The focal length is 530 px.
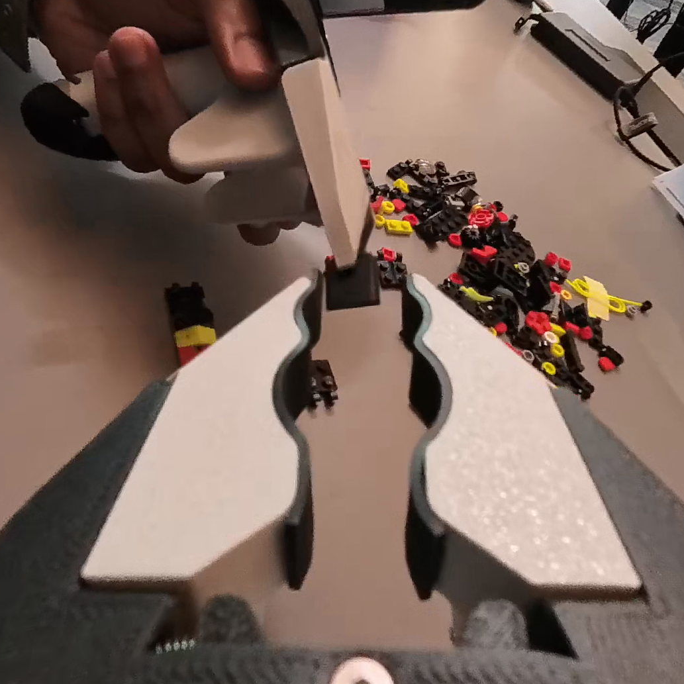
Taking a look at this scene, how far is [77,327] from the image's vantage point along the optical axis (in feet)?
0.71

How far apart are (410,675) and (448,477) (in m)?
0.03

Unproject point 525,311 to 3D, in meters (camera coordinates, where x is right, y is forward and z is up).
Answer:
(0.109, 0.311, 0.018)

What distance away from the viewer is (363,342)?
0.26m

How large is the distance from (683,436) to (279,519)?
1.002 ft

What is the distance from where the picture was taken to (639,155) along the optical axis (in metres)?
0.49

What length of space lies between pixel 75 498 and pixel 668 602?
0.249 feet

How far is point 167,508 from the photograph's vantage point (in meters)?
0.07

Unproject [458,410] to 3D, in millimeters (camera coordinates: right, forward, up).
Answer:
(19, 88, -11)

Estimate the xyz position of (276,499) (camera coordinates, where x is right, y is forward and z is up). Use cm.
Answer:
(-0.9, 7.4, -2.2)

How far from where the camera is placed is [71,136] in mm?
220

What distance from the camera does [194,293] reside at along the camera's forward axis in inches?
9.12

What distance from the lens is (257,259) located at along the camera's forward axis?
267 millimetres

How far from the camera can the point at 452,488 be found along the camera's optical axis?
7.5 cm

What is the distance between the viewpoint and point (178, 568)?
2.60 inches
